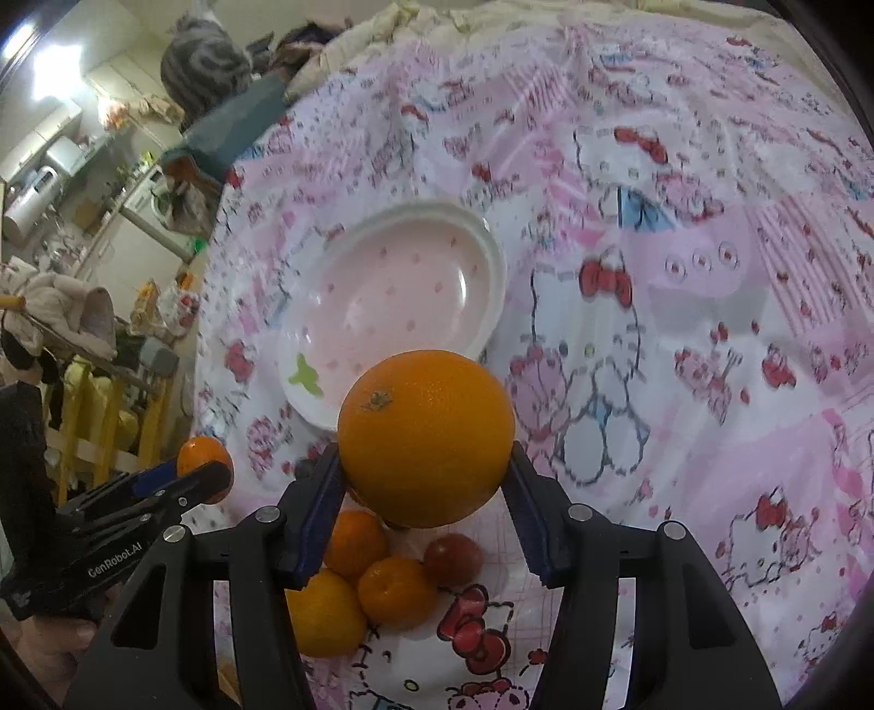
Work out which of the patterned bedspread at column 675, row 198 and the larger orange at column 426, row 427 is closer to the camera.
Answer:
The larger orange.
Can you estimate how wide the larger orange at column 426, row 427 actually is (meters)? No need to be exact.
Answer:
Approximately 0.06 meters.
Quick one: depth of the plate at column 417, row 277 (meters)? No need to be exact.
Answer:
Approximately 0.27 meters.
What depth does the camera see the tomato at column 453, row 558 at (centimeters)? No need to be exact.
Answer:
Approximately 15 centimeters.
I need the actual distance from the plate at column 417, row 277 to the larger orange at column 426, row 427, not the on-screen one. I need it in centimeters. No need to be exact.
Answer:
Approximately 19 centimeters.
